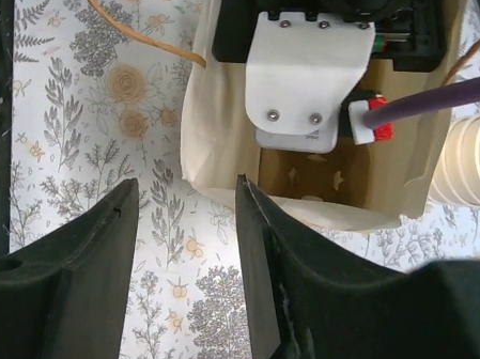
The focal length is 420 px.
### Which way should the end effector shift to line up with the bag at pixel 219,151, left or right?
Pretty sure it's right.

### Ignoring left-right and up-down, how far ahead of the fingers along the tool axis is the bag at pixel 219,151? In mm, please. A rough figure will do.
The bag at pixel 219,151 is 87 millimeters ahead.

